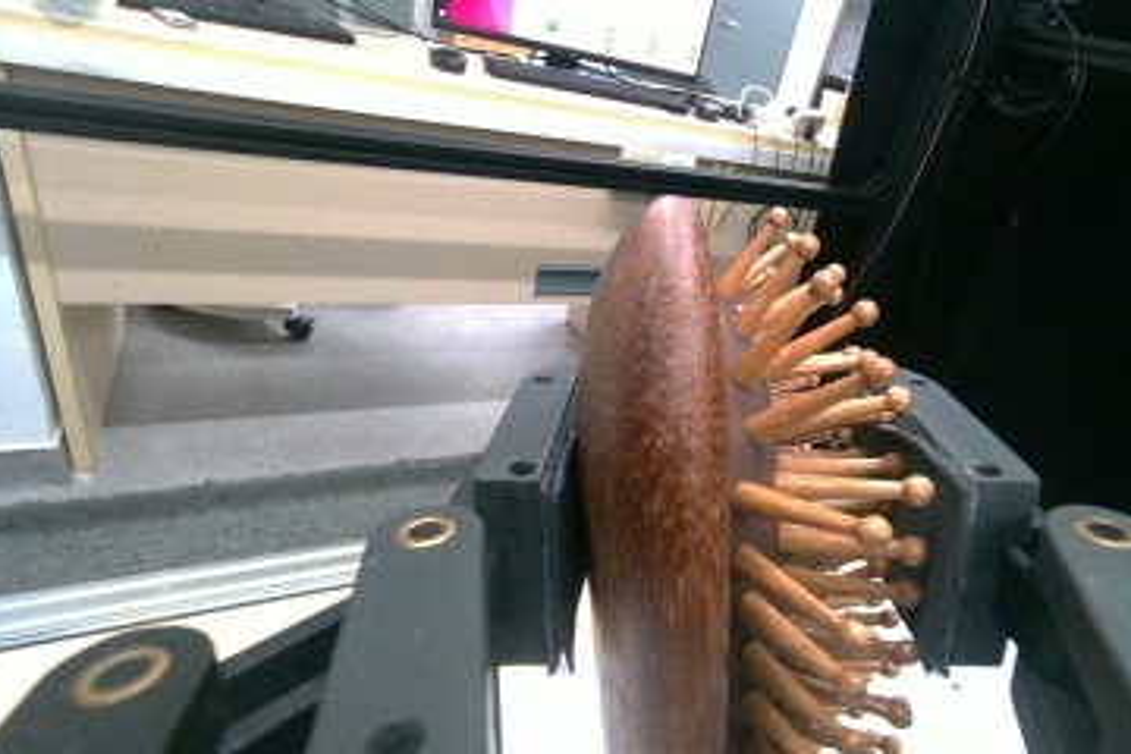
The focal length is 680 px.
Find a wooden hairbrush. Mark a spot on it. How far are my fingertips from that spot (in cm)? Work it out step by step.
Where the fingertips would meet: pixel (712, 422), depth ≈ 11.4 cm
Wooden hairbrush: pixel (777, 667), depth ≈ 8.4 cm
Ahead = object depth - fingertip depth = 8.4 - 11.4 = -3.0 cm
Right of the fingertips ≈ 0.6 cm
Down from the fingertips ≈ 2.8 cm
Straight-line distance = √(ahead² + right² + down²) = √((-3.0)² + 0.6² + 2.8²) = 4.1 cm
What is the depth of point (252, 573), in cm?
108.4
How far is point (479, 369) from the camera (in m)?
1.77
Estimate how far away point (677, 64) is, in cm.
159.9
